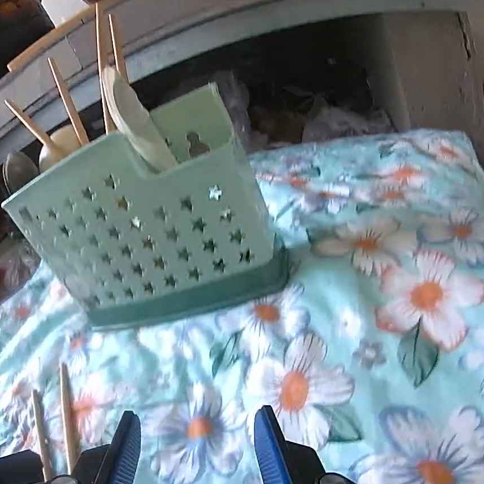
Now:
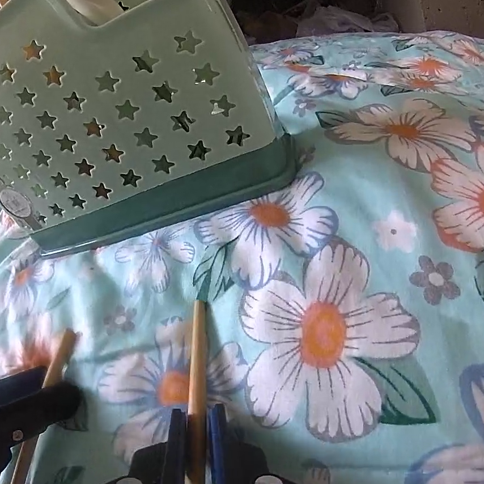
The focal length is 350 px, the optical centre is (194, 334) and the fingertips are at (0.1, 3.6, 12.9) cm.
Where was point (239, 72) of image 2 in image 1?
[250, 213]
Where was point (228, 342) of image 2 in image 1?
[234, 397]
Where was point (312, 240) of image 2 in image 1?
[292, 331]
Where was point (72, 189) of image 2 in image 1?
[126, 283]
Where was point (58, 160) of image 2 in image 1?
[118, 261]
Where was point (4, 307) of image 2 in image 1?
[60, 366]
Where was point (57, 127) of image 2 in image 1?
[121, 238]
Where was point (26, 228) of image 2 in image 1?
[82, 306]
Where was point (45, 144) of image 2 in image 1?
[110, 249]
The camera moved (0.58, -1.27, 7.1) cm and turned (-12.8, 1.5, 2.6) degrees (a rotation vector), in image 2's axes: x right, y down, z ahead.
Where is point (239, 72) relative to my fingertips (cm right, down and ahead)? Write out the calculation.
In image 1: (250, 213)
Lens distortion: too large to triangulate
Estimated depth ~ 11.3 cm
Right of the camera ~ 1.9 cm
Down from the camera ~ -10.8 cm
From the fingertips = (right, down, depth) - fingertips = (1.9, -10.8, 11.3) - (0.1, 3.6, 12.9) = (1.8, -14.4, -1.6) cm
Between the fingers? no
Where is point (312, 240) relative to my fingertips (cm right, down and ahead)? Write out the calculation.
In image 1: (292, 331)
Lens distortion: too large to triangulate
Estimated depth ~ 12.7 cm
Right of the camera ~ 4.6 cm
Down from the camera ~ -3.7 cm
From the fingertips = (right, down, depth) - fingertips = (4.6, -3.7, 12.7) - (0.1, 3.6, 12.9) = (4.5, -7.3, -0.2) cm
Between the fingers? no
